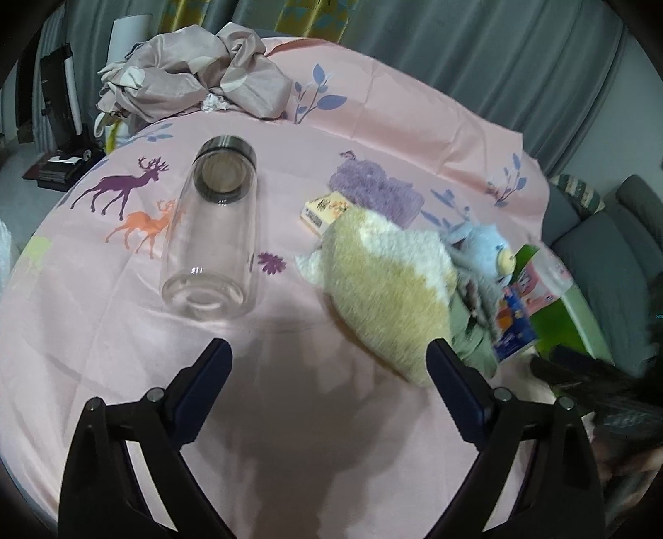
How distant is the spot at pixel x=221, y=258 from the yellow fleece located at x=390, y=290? Looks like 5.3 inches.
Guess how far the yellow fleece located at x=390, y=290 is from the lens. About 5.7 inches.
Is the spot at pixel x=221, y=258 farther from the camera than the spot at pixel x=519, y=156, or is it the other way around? I'd go with the spot at pixel x=519, y=156.
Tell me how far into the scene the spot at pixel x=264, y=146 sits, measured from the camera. Somewhere near 13.0 inches.
